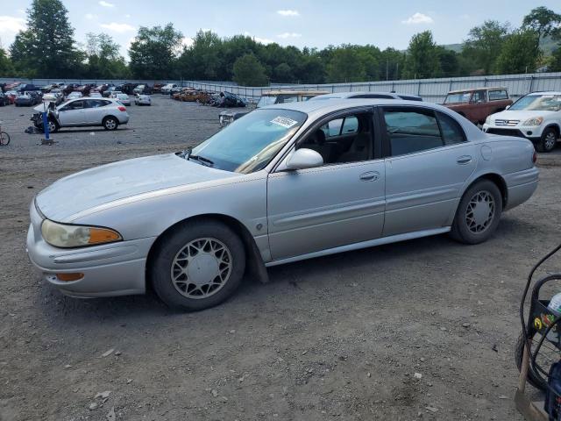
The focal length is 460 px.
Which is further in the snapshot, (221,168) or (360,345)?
(221,168)

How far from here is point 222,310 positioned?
3543 mm

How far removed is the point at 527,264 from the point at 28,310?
4.42 metres

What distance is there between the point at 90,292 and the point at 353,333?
187cm

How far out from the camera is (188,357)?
2.94m

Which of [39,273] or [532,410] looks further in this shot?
[39,273]

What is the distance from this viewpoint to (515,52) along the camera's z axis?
58.9 meters

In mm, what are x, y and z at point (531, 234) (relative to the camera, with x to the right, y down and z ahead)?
(2881, 277, 5234)

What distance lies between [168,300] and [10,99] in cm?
5144

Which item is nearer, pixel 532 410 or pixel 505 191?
pixel 532 410

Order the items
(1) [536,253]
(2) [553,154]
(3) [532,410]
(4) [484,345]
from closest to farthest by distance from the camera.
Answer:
(3) [532,410]
(4) [484,345]
(1) [536,253]
(2) [553,154]

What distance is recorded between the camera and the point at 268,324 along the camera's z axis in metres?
3.34

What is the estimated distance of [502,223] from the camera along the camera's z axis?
18.6ft

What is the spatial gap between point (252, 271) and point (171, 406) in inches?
58.3

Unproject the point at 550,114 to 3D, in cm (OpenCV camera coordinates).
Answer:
(712, -253, 1205)

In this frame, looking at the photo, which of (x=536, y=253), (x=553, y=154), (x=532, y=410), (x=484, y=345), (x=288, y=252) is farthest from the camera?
(x=553, y=154)

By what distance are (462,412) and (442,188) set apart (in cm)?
247

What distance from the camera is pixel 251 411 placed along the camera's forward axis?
2443 mm

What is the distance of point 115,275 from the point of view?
10.5 feet

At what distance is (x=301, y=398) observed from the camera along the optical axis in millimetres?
2541

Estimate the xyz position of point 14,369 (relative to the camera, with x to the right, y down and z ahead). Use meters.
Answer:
(-1.66, 0.99, 2.84)

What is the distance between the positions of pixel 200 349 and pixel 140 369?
394 mm

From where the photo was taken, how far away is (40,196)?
388 cm
